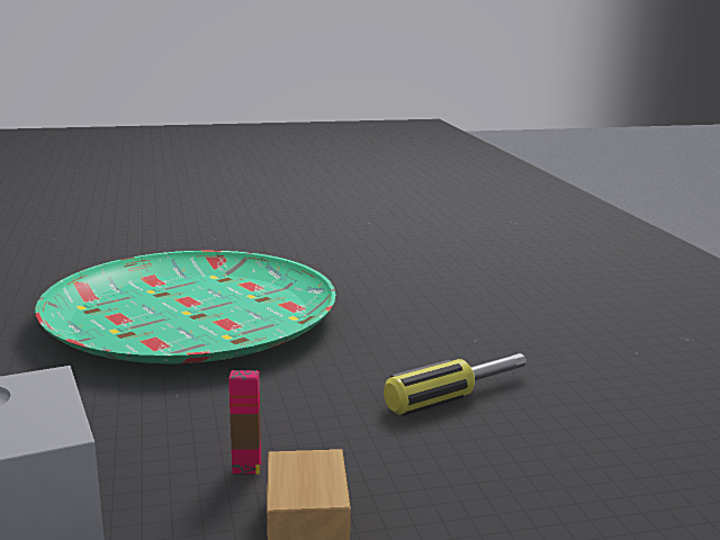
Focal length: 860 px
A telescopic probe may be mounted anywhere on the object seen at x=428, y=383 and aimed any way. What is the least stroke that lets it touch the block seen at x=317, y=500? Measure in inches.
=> 4
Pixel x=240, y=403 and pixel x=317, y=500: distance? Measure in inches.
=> 3
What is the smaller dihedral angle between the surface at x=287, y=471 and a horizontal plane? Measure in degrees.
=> 0
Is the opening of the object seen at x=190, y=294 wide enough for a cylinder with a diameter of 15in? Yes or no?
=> No.
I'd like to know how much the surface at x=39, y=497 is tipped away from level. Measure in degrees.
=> 90
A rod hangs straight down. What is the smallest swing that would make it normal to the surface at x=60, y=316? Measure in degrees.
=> 29
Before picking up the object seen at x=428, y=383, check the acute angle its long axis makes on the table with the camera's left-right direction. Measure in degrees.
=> 32
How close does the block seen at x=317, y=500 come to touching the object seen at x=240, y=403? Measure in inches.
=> 1
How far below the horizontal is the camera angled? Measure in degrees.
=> 19
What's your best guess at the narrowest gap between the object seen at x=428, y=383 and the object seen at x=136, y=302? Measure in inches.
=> 4
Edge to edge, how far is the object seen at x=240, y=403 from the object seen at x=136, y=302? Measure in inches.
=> 5
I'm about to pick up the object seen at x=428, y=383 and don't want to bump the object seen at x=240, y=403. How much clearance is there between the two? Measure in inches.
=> 4
